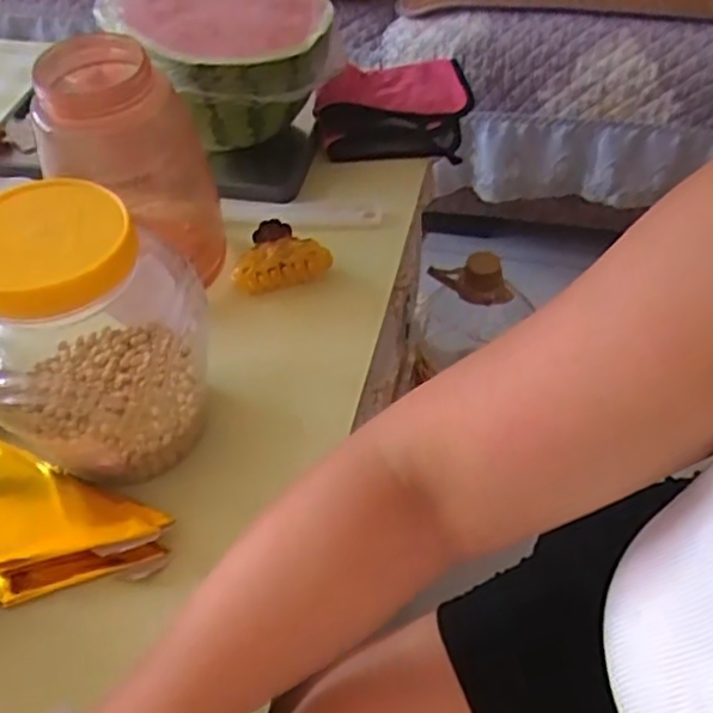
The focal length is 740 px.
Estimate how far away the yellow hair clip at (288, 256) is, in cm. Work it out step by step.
Endpoints: (237, 262), (333, 262)
Real span ≈ 8.3 cm
Span in the image = 333 − 237 = 96 px
Distance = focal length × real span ÷ span in the image = 740 × 8.3 ÷ 96 = 64.0 cm
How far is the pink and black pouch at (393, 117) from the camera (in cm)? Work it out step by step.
Endpoints: (314, 105), (472, 108)
Real span ≈ 16.8 cm
Span in the image = √((472 − 314)² + (108 − 105)²) = 158 px
Distance = focal length × real span ÷ span in the image = 740 × 16.8 ÷ 158 = 78.7 cm
